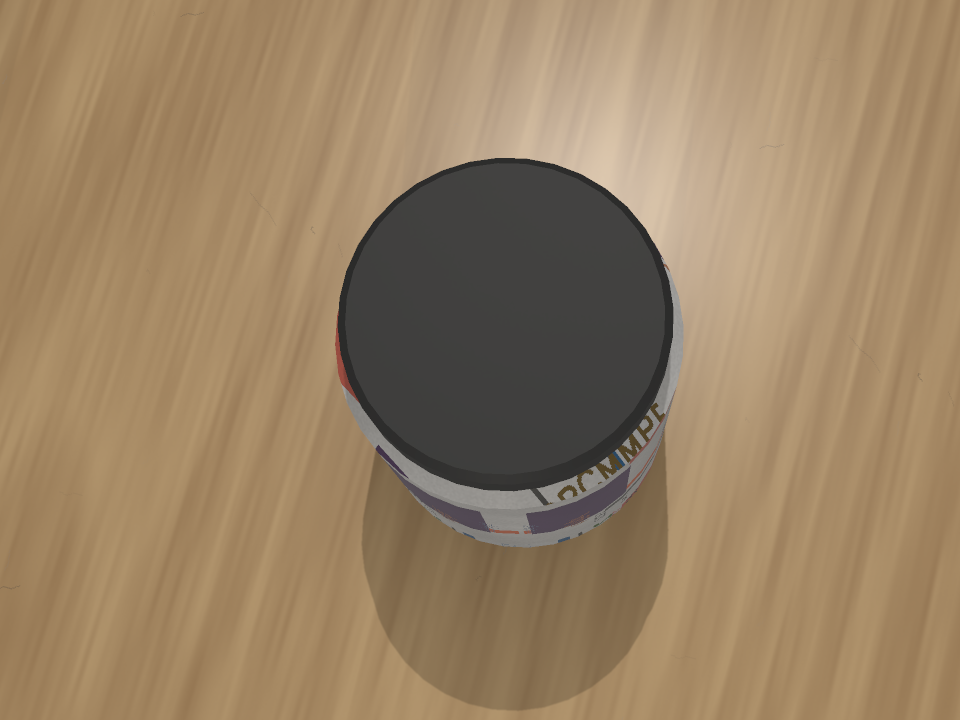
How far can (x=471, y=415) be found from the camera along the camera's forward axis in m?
0.357

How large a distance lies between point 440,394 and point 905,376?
0.174 m

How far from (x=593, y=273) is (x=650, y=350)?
2.2cm

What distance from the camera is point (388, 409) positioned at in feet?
1.175

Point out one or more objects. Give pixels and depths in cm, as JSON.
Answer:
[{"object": "jar", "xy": [511, 349], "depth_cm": 35.9}]

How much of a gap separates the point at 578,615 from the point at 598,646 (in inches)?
0.41

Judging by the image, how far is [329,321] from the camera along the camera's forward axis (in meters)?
0.485

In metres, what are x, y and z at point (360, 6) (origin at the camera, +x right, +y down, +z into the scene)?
(-0.038, -0.111, 0.506)

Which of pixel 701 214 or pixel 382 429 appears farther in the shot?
pixel 701 214

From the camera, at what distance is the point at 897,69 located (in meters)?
0.490

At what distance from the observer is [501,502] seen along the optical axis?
14.61 inches

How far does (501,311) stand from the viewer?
361 millimetres

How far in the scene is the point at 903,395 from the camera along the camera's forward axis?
469 millimetres

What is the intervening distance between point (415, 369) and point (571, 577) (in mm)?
127

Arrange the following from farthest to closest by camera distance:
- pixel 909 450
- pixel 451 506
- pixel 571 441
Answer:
pixel 909 450 → pixel 451 506 → pixel 571 441

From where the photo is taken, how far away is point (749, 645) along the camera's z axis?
0.457 meters

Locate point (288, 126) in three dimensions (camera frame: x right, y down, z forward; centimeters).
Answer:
(-6.0, -7.3, 49.9)

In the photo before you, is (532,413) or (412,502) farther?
(412,502)
